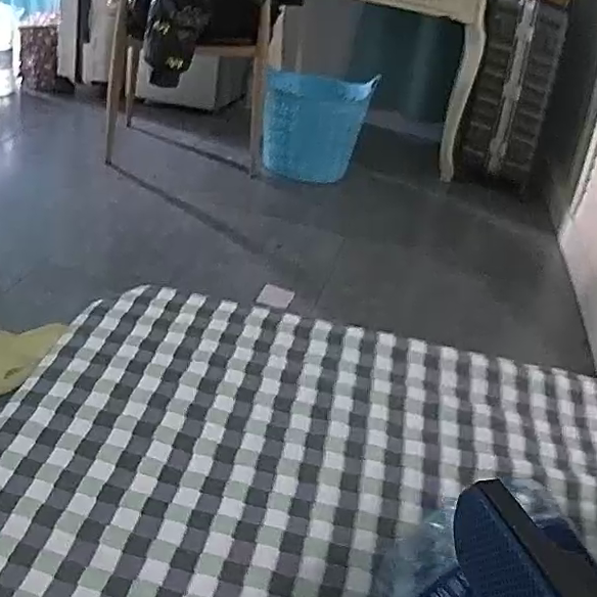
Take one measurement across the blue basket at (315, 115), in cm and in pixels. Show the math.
Real size ≈ 29.4 cm
Edge pixels: (264, 124), (359, 130)
Size in pixels = √((359 - 264)² + (130 - 124)²) = 95 px
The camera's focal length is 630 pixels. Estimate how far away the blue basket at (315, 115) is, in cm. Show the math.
Distance = focal length × real size / size in pixels = 630 × 29.4 / 95 = 195.0 cm
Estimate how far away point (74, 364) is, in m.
0.313
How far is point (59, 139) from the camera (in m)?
2.076
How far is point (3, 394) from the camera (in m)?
1.007
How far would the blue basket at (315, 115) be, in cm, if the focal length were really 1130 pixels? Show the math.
Distance = focal length × real size / size in pixels = 1130 × 29.4 / 95 = 349.7 cm
